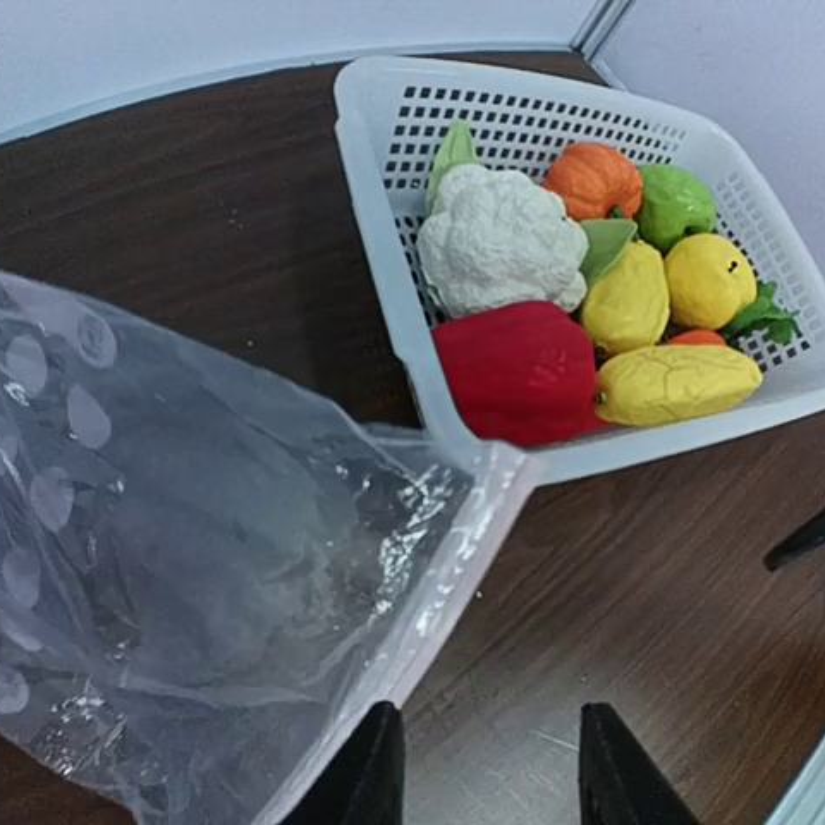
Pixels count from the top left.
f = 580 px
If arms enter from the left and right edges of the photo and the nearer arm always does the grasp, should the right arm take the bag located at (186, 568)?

no

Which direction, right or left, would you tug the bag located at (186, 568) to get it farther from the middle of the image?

left

